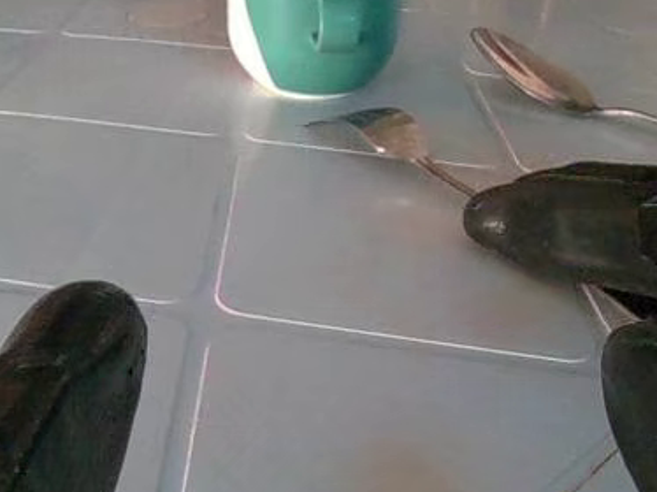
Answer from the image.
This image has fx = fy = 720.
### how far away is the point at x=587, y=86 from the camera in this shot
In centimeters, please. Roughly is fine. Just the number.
36

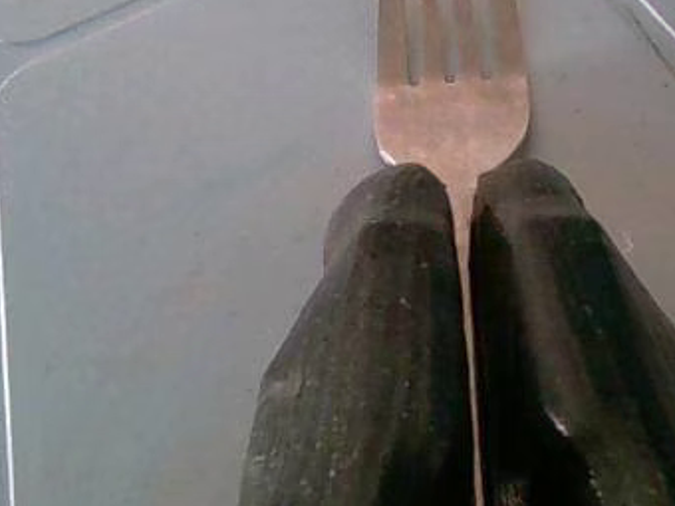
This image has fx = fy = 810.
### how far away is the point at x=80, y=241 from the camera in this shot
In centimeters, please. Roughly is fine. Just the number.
12

